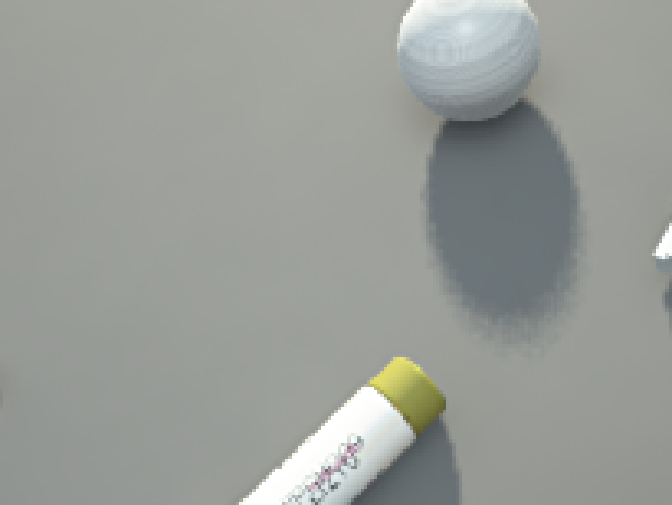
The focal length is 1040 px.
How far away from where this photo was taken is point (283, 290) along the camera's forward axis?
0.307m

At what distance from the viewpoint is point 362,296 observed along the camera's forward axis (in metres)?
0.296

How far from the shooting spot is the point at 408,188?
31.6 centimetres

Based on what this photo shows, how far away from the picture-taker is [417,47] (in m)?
0.300

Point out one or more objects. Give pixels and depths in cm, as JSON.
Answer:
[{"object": "ball", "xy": [470, 47], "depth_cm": 29.3}]

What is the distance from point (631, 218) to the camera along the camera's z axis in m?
0.283

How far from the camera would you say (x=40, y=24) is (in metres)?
0.445

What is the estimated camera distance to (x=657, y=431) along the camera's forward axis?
0.242 meters
